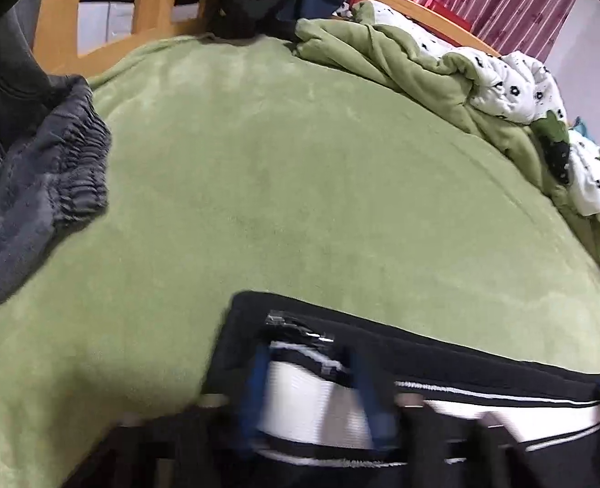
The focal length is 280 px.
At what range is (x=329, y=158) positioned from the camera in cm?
27.1

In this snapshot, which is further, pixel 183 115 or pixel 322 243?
pixel 183 115

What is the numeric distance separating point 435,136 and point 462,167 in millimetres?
84

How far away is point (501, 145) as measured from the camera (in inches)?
20.87

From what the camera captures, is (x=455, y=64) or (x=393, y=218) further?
(x=455, y=64)

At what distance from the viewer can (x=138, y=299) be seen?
0.446ft

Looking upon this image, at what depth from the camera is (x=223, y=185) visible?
209mm

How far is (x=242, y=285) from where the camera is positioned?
161 millimetres

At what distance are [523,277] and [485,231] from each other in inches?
2.99

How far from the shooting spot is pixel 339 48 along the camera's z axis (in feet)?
1.62

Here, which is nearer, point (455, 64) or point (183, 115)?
point (183, 115)

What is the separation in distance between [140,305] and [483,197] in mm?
422

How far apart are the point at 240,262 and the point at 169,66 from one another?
373 millimetres

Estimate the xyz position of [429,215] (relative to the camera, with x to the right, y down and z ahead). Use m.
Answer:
(0.130, -0.031, 0.263)

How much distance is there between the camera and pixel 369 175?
273 millimetres

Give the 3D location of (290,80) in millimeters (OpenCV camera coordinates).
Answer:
(-17, -267, 401)

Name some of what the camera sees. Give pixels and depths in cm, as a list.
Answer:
- crumpled green blanket (386, 51): 48.6 cm

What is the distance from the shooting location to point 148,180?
19.3 centimetres
